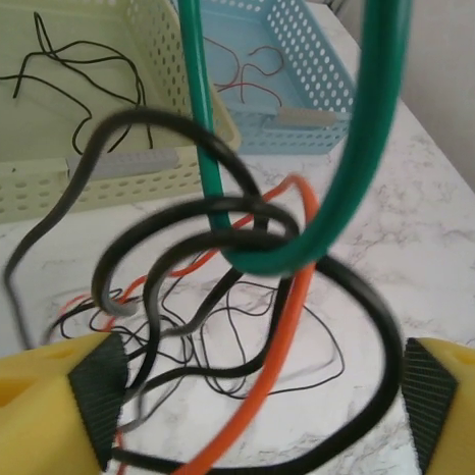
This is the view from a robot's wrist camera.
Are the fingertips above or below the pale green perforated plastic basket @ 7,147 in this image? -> below
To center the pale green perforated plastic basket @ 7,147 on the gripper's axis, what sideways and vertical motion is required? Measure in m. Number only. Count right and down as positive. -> (-0.222, 0.027)
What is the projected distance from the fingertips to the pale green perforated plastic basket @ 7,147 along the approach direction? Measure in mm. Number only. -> 256
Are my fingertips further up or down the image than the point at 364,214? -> down
